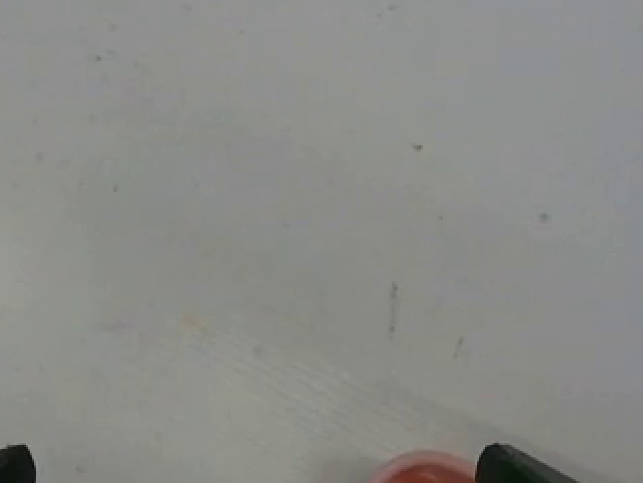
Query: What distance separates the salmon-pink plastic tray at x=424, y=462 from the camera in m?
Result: 0.360 m
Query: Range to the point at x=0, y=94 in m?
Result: 0.409 m
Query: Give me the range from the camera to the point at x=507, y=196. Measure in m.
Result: 0.427 m
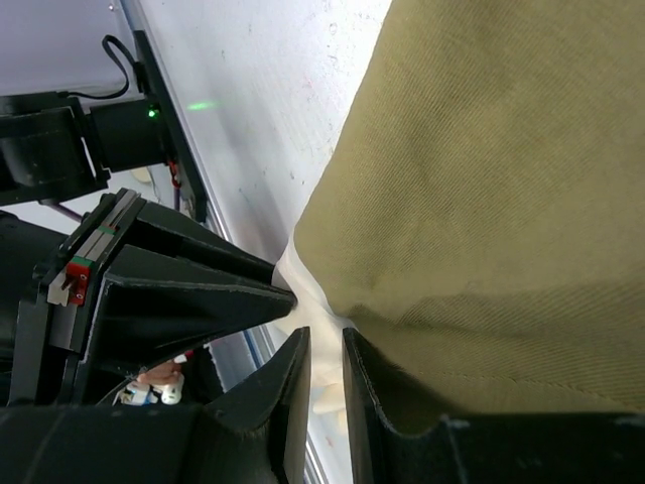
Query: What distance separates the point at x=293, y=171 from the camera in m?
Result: 0.158 m
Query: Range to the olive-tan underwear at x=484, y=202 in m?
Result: 0.071 m
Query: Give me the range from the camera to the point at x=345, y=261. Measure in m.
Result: 0.128 m
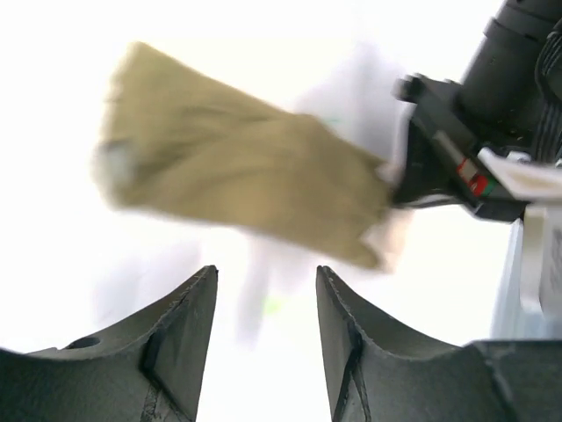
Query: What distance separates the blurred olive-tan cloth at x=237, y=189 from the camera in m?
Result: 0.230 m
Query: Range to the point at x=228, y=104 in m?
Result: 0.226 m
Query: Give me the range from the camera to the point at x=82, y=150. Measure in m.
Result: 0.193 m
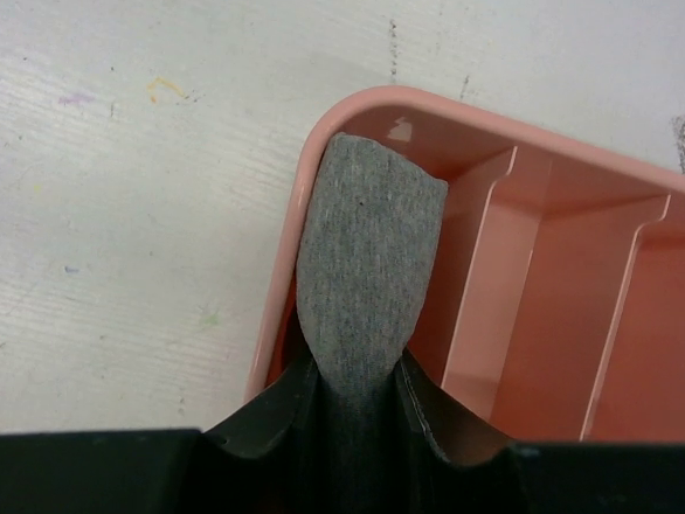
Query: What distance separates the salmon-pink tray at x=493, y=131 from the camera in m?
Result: 0.150 m
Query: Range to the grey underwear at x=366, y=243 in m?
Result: 0.121 m
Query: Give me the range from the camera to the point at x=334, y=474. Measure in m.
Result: 0.108 m
